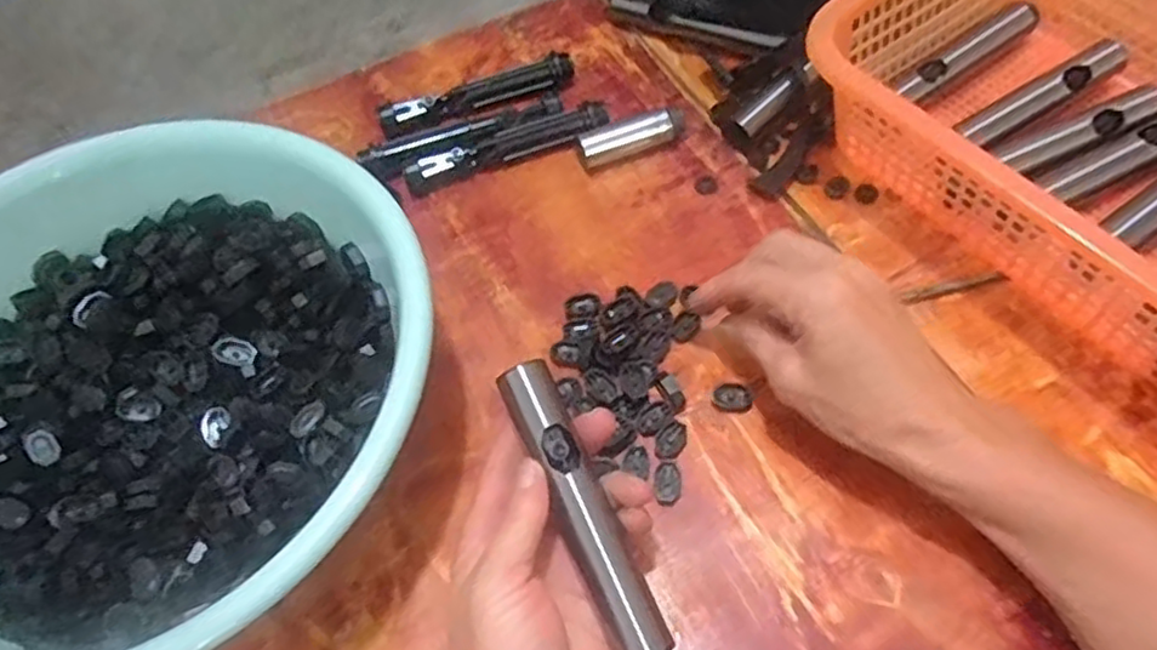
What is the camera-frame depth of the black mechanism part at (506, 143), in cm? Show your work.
Edges: (405, 183), (607, 111)
Real size across the line of sight ≈ 14.7 cm
Apparent size = √((607 − 405)² + (183 − 111)²) = 214 px
Focal length ≈ 770 px
Depth = focal length × real size ÷ apparent size = 770 × 14.7 ÷ 214 = 52.9 cm
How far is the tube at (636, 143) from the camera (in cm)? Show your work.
Edges: (578, 154), (683, 118)
Real size across the line of sight ≈ 7.6 cm
Apparent size = √((683 − 578)² + (154 − 118)²) = 111 px
Depth = focal length × real size ÷ apparent size = 770 × 7.6 ÷ 111 = 52.7 cm
